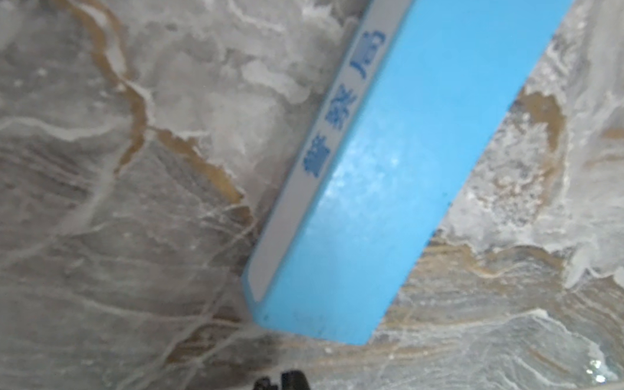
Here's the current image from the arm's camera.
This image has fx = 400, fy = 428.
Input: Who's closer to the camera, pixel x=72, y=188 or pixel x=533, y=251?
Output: pixel x=72, y=188
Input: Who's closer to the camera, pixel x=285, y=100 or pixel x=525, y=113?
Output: pixel x=285, y=100
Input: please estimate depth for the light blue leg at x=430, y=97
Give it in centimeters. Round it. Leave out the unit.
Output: 7
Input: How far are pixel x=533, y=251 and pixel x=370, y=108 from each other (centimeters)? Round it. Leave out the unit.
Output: 8
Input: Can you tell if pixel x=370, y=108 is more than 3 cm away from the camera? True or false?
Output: true
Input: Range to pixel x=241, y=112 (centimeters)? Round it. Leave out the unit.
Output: 7
